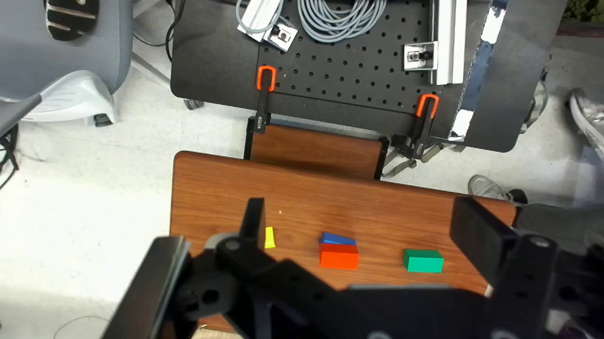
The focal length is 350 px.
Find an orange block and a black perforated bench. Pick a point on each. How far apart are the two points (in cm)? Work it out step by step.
Orange block: at (339, 256), depth ~ 58.5 cm
Black perforated bench: at (340, 70), depth ~ 55.6 cm
Difference in the image plane ~ 30.7 cm
Depth difference = 58.5 - 55.6 = 2.9 cm
Distance = sqrt(difference in the image plane**2 + depth difference**2) = sqrt(30.7**2 + 2.9**2) = 30.8 cm
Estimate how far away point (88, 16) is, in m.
0.777
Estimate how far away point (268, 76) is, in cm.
57.6
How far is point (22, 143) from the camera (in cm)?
138.2
